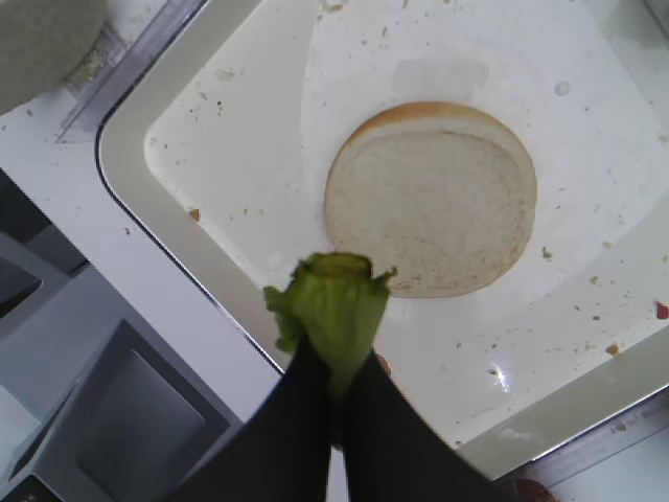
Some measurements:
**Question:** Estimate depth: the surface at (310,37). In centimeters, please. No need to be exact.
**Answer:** 23 centimeters.

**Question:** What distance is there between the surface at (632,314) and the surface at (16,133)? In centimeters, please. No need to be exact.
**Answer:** 32 centimeters.

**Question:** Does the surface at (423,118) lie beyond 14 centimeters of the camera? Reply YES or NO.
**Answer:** YES.

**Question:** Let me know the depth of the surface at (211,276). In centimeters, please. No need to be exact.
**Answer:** 26 centimeters.

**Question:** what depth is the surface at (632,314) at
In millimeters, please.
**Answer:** 239 millimeters.

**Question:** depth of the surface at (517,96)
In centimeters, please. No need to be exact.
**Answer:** 22 centimeters.

